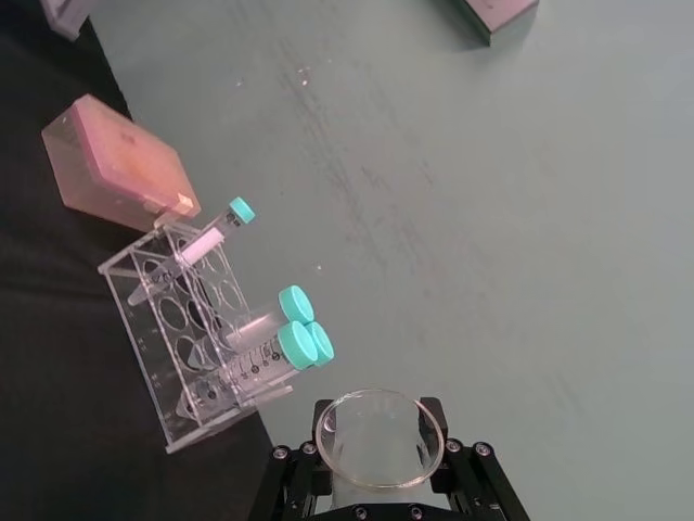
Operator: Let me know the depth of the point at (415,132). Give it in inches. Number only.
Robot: 28
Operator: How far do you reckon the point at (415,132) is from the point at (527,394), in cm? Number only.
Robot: 44
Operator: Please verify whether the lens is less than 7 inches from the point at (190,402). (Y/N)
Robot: N
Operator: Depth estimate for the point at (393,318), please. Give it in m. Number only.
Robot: 0.68
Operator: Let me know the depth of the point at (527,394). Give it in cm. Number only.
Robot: 62
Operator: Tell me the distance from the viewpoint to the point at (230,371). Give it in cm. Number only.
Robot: 30
